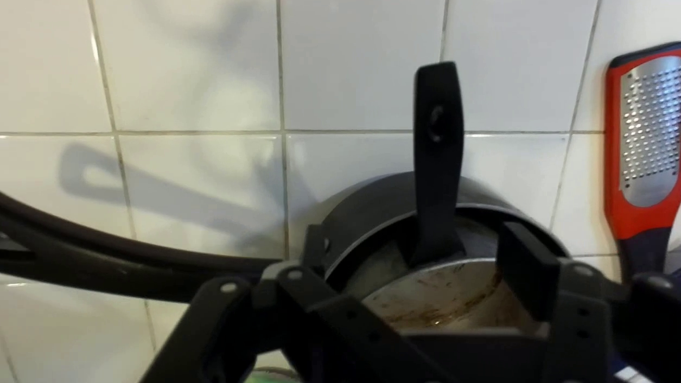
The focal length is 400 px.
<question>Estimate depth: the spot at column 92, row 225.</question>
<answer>29 centimeters</answer>
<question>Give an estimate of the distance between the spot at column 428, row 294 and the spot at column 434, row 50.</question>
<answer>19 centimeters</answer>
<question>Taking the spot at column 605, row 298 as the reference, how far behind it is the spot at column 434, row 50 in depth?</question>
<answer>17 centimeters</answer>
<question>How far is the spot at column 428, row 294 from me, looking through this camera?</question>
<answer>32 centimeters</answer>
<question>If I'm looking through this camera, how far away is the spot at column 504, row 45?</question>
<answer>28 centimeters</answer>
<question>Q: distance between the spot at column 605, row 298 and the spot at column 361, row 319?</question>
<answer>7 centimeters</answer>
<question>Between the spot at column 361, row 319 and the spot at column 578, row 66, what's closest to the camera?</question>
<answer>The spot at column 361, row 319</answer>
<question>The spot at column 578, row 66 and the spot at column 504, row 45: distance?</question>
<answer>6 centimeters</answer>
